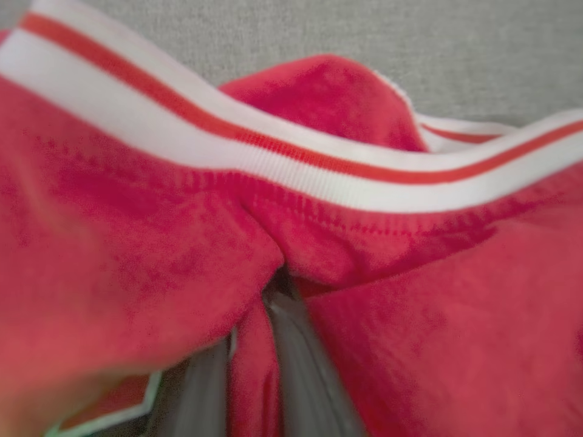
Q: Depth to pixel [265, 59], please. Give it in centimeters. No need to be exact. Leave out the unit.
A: 13
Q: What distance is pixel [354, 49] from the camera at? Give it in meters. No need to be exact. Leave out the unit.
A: 0.14
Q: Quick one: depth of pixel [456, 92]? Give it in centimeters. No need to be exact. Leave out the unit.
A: 13
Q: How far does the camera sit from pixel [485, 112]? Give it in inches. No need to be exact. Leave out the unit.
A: 5
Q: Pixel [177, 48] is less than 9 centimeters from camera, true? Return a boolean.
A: false
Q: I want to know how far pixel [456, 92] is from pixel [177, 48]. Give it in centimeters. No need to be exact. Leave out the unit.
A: 12
